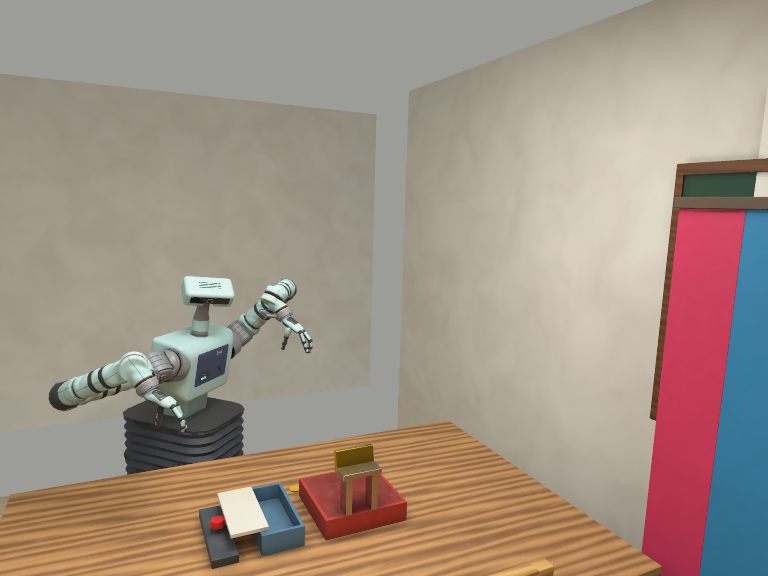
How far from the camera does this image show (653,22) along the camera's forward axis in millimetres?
2051

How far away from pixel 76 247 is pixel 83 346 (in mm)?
744

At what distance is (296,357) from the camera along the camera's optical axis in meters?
4.814

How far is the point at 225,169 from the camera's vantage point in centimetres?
432.0

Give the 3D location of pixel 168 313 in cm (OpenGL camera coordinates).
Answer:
(-170.9, -20.2, -429.6)

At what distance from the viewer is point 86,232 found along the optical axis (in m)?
3.967

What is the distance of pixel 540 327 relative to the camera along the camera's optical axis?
2.679 m

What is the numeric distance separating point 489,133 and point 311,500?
7.110 ft

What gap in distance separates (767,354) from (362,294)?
386.9 cm

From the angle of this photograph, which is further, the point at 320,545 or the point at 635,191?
the point at 635,191

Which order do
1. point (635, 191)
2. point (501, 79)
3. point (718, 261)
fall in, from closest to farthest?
point (718, 261) < point (635, 191) < point (501, 79)

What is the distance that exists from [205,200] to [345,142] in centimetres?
129.4

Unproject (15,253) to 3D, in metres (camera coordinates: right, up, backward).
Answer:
(-2.585, 0.242, -3.799)

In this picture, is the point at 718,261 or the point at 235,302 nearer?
the point at 718,261

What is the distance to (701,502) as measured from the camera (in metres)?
1.464

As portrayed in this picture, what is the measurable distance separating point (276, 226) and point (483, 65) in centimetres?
224.8

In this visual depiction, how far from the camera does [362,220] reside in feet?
16.050

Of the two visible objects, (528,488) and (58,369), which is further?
(58,369)

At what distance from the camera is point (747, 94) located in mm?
1755

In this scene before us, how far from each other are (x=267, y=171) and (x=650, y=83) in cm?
311.0

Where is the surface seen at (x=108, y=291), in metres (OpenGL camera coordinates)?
(-2.079, -0.026, -4.088)

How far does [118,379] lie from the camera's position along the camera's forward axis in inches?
61.21

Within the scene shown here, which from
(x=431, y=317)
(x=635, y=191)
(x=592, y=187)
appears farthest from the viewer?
(x=431, y=317)
